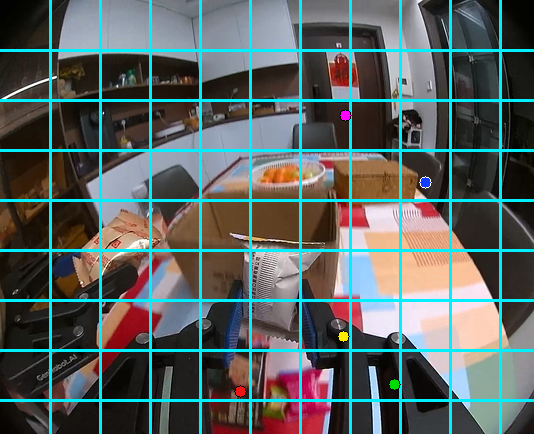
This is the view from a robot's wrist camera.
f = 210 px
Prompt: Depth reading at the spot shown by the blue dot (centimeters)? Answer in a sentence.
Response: The distance between the lens and the spot shown by the blue dot is 59.6 cm.

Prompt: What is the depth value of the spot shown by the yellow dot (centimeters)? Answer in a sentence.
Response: The distance from the camera to the spot shown by the yellow dot is 6.5 cm.

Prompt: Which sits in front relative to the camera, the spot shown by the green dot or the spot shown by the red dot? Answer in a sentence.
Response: Of the spot shown by the green dot and the spot shown by the red dot, the lower depth value goes to the spot shown by the green dot.

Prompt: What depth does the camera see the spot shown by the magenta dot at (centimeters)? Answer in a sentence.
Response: The range from the camera to the spot shown by the magenta dot is 201.5 cm.

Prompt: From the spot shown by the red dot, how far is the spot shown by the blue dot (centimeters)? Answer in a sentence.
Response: The segment joining the spot shown by the red dot and the spot shown by the blue dot has a length of 83.1 cm.

